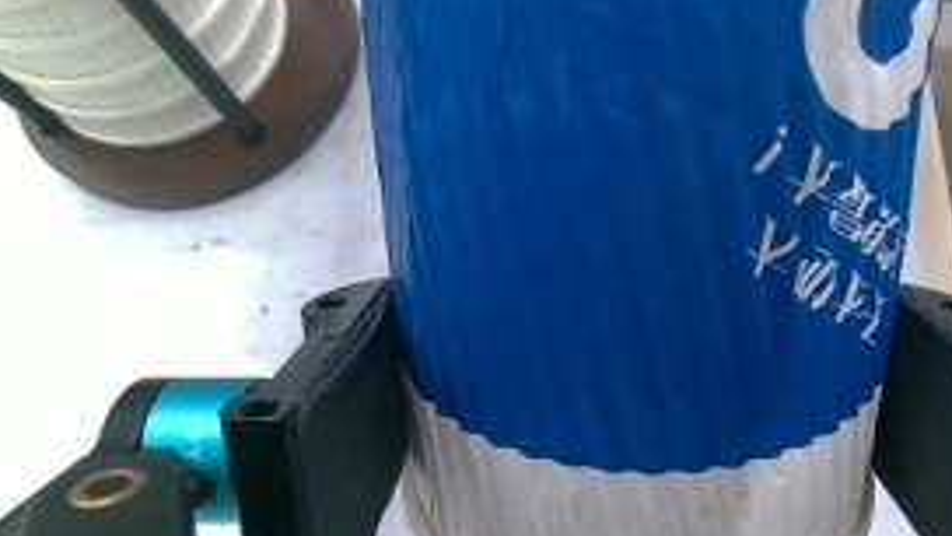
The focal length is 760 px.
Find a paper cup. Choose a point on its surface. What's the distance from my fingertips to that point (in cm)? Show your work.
Where the fingertips would meet: pixel (637, 367), depth ≈ 11.2 cm
Paper cup: pixel (645, 64), depth ≈ 6.3 cm
Ahead = object depth - fingertip depth = 6.3 - 11.2 = -4.9 cm
Right of the fingertips ≈ -0.4 cm
Down from the fingertips ≈ -2.8 cm
Distance = √(ahead² + right² + down²) = √((-4.9)² + (-0.4)² + (-2.8)²) = 5.7 cm
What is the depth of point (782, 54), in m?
0.056
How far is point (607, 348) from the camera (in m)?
0.075
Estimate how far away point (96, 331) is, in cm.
21.5
